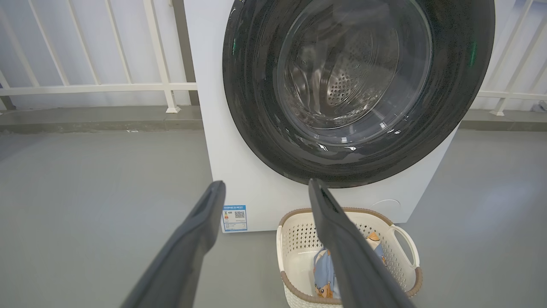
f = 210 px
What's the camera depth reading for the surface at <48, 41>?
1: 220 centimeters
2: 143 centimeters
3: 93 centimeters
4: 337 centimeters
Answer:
3: 93 centimeters
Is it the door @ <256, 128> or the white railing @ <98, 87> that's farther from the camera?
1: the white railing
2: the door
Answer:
1: the white railing
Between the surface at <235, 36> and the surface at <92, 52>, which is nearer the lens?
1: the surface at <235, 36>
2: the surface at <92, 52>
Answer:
1: the surface at <235, 36>
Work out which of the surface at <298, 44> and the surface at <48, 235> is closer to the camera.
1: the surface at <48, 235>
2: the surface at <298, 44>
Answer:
2: the surface at <298, 44>
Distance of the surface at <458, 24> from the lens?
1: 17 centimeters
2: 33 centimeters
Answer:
2: 33 centimeters
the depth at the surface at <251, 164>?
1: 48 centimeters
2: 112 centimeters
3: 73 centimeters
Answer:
1: 48 centimeters
